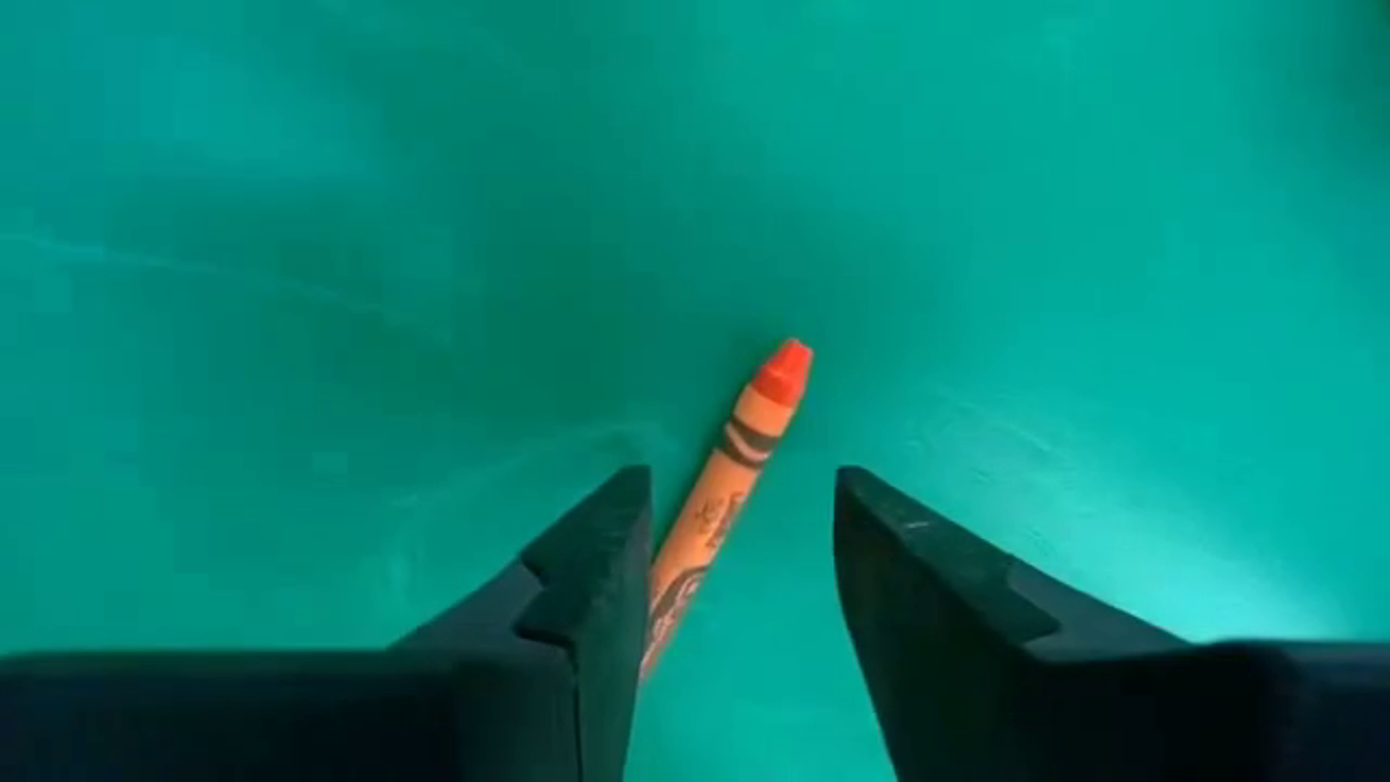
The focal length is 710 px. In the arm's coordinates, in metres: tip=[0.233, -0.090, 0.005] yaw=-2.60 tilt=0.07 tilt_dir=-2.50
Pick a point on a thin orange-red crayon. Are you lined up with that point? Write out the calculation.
Thin orange-red crayon: pixel (769, 398)
Where the gripper would land: (750, 478)
Gap right in the image ≈ 0.003 m
Gap up in the image ≈ 0.015 m
Image right, in the arm's axes = (cos(yaw), sin(yaw)) = (cos(-2.60), sin(-2.60)) = (-0.857, -0.516)
Image up, in the arm's axes = (-sin(yaw), cos(yaw)) = (0.516, -0.857)
Move = gap right × image right + gap up × image up = 0.003 × (-0.857, -0.516) + 0.015 × (0.516, -0.857) = (0.005, -0.014) m
Goal = tip + move = (0.233, -0.090) + (0.005, -0.014) = (0.238, -0.104) m
Length of the move = √(0.005² + (-0.014)²) = 0.015 m
Lined up (within 0.02 m)? 0.015 < 0.02, so yes
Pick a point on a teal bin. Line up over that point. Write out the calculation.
Teal bin: pixel (426, 237)
Where the gripper would land: (750, 478)
Gap right in the image ≈ -0.048 m
Gap up in the image ≈ 0.040 m
Image right, in the arm's axes = (cos(yaw), sin(yaw)) = (cos(-2.60), sin(-2.60)) = (-0.857, -0.516)
Image up, in the arm's axes = (-sin(yaw), cos(yaw)) = (0.516, -0.857)
Move = gap right × image right + gap up × image up = -0.048 × (-0.857, -0.516) + 0.040 × (0.516, -0.857) = (0.062, -0.010) m
Goal = tip + move = (0.233, -0.090) + (0.062, -0.010) = (0.295, -0.100) m
Length of the move = √(0.062² + (-0.010)²) = 0.063 m
Lined up before the move (within 0.02 m)? 0.063 ≥ 0.02, so no
